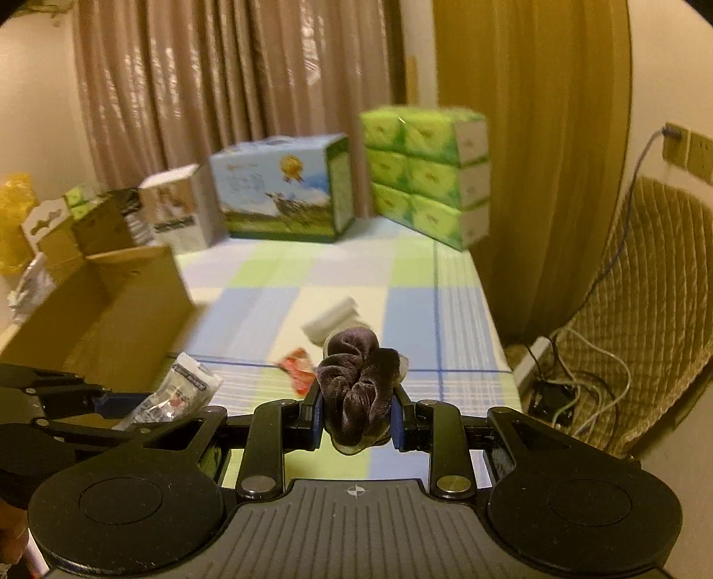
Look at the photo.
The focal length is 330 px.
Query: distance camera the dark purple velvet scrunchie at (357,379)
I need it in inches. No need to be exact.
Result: approx. 5 inches
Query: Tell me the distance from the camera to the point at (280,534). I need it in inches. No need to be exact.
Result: approx. 2 inches
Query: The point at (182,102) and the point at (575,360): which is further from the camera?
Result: the point at (182,102)
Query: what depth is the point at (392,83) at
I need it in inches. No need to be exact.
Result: approx. 48 inches
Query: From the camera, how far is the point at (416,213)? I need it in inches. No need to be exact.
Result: approx. 26 inches
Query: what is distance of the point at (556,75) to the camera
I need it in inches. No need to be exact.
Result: approx. 19 inches
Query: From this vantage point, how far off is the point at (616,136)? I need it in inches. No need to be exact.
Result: approx. 22 inches
